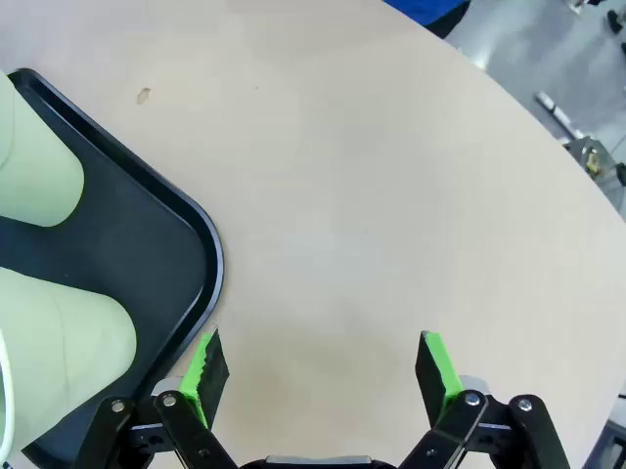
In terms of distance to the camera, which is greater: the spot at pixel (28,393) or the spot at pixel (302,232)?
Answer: the spot at pixel (302,232)
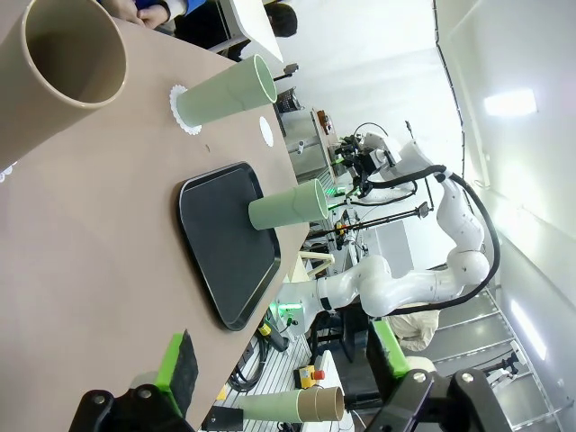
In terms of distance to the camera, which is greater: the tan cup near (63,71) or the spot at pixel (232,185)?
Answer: the spot at pixel (232,185)
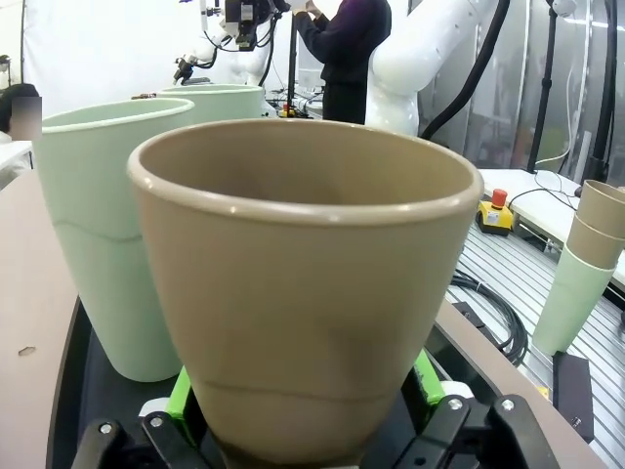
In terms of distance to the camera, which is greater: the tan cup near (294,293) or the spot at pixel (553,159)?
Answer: the spot at pixel (553,159)
